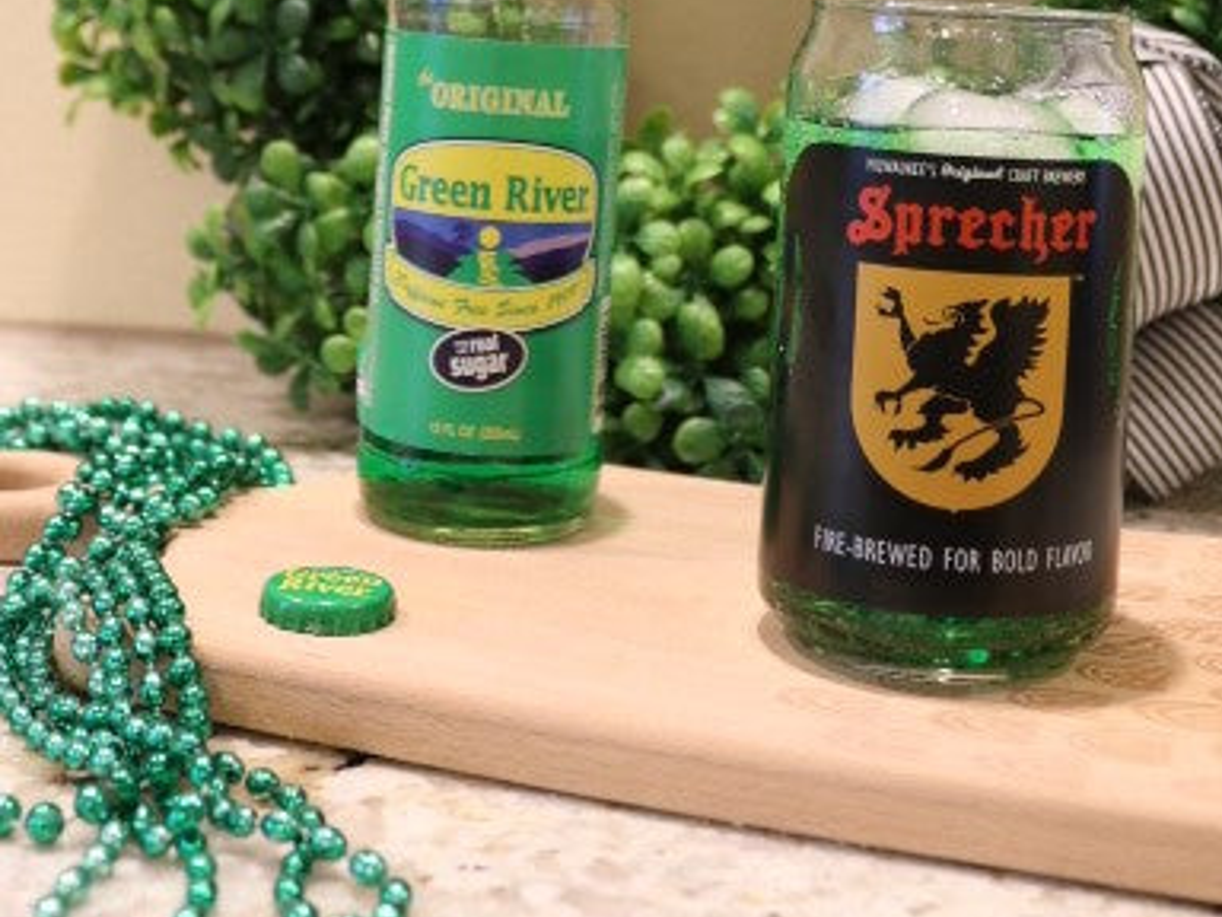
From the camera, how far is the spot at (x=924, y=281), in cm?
about 64.8 centimetres
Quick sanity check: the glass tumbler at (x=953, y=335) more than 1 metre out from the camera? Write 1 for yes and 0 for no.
0
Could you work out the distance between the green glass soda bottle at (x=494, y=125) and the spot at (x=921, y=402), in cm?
about 14.3 centimetres
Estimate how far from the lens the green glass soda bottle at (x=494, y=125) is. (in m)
about 0.740 metres
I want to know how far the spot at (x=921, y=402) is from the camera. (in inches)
about 25.5 inches
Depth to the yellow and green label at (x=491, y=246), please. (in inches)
about 29.0 inches
